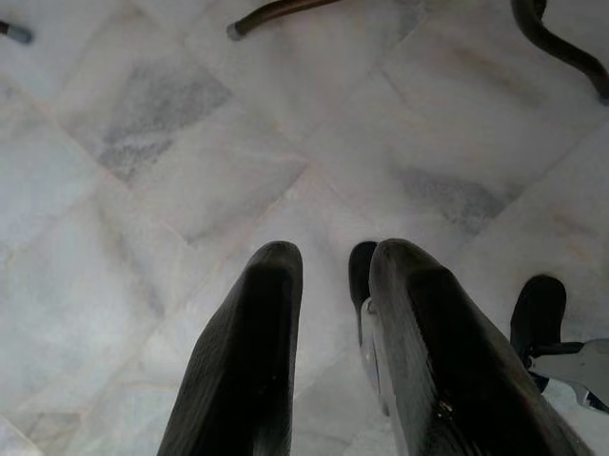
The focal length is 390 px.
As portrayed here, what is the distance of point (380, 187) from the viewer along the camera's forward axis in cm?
66.3

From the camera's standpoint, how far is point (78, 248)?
695 mm

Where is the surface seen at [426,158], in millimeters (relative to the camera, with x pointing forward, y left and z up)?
(658, -201, 119)

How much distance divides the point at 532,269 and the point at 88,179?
30.83 inches

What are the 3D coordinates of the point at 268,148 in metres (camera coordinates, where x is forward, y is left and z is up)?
(0.674, 0.067, 0.138)

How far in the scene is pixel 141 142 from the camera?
0.689 meters

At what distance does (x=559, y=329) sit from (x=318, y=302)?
385 millimetres

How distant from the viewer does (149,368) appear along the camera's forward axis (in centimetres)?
68.6

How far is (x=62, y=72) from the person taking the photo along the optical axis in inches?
27.68

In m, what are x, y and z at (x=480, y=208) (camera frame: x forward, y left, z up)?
(0.653, -0.289, 0.034)

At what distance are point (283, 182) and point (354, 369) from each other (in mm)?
341

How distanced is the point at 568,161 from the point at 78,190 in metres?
0.847

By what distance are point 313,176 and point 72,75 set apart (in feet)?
1.556

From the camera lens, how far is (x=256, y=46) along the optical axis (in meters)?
0.679

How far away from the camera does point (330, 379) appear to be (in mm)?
668

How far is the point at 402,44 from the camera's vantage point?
66.4 centimetres

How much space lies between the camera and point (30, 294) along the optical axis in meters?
0.701

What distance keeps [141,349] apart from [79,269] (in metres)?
0.181
